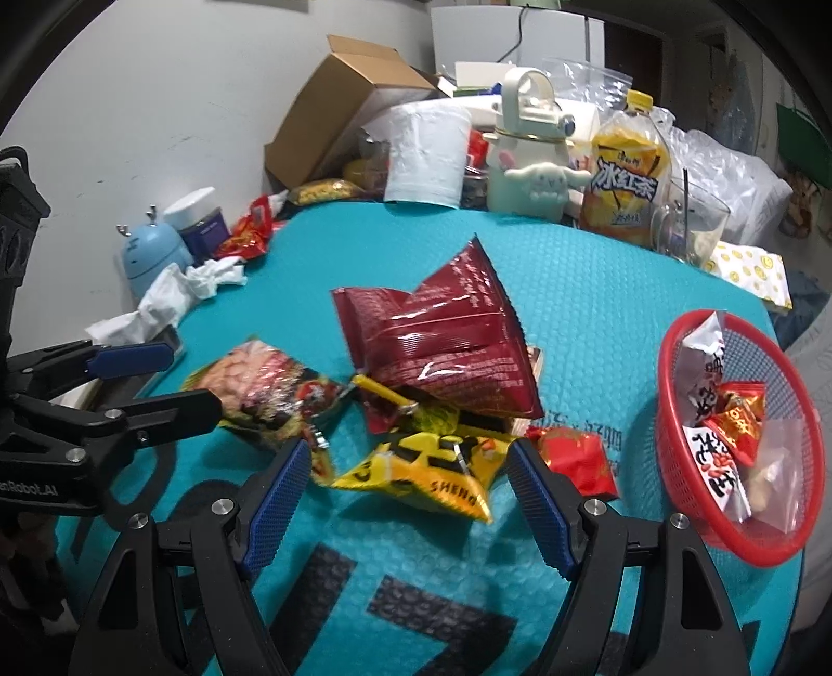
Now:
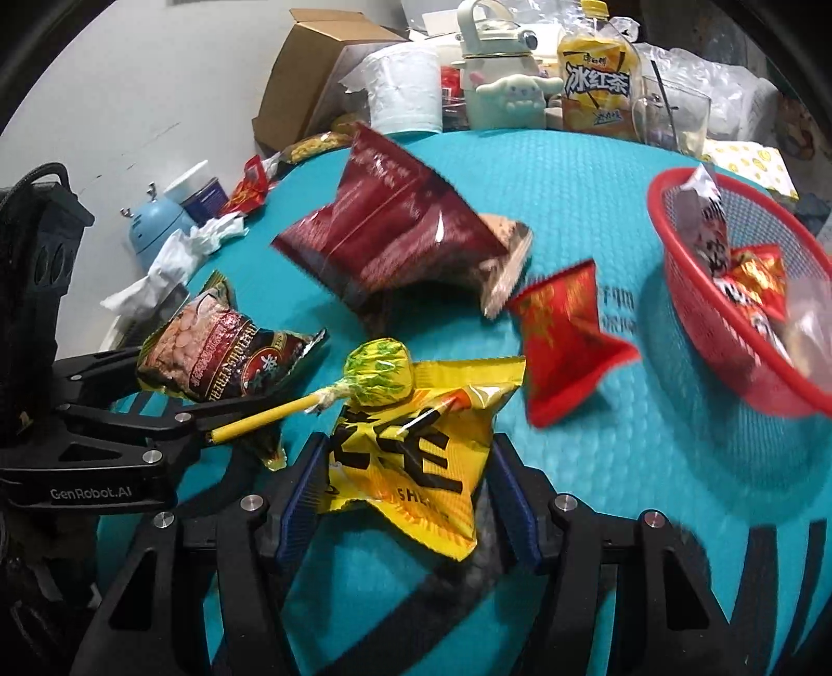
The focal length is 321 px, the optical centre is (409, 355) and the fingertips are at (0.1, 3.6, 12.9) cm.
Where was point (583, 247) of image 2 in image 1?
[585, 377]
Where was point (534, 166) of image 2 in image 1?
[550, 269]
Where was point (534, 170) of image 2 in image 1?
[549, 274]
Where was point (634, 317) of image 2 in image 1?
[619, 458]
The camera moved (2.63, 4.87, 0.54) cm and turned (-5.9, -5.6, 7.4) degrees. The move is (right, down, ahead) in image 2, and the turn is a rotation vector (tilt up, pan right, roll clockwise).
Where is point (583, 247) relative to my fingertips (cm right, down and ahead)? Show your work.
Match in image 1: (585, 377)
Lens distortion: too large to triangulate
Depth by eye ~ 17.6 cm
Right of the camera ~ 11.2 cm
Down from the camera ~ -6.9 cm
Offset = (right, down, depth) - fingertips = (11.2, -6.9, 17.6) - (0.1, 3.6, 12.9) = (11.1, -10.5, 4.7) cm
If I closed now, would that point be between the fingertips? no
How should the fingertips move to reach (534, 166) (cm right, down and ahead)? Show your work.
Match in image 1: (550, 269)
Lens distortion: too large to triangulate
Depth by eye ~ 23.1 cm
Right of the camera ~ 11.1 cm
Down from the camera ~ -16.7 cm
Offset = (right, down, depth) - fingertips = (11.1, -16.7, 23.1) - (0.1, 3.6, 12.9) = (11.0, -20.3, 10.2) cm
If I closed now, would that point be between the fingertips? no
